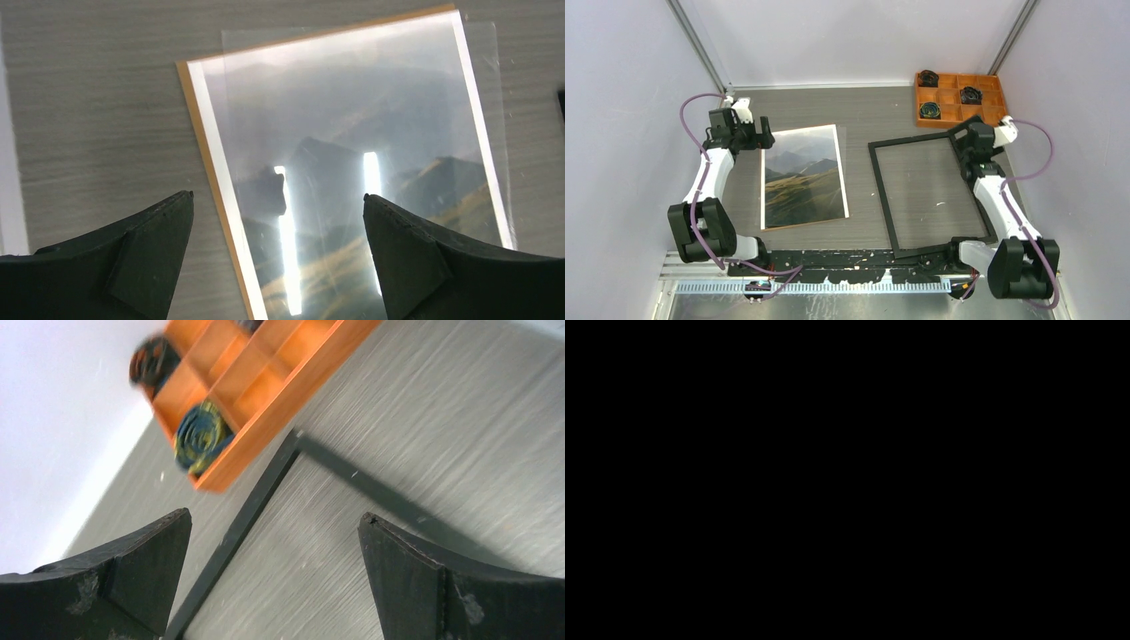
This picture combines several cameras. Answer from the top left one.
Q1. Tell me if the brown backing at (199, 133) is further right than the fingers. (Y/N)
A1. N

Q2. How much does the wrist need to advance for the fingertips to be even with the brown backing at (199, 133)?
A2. Around 0.115 meters

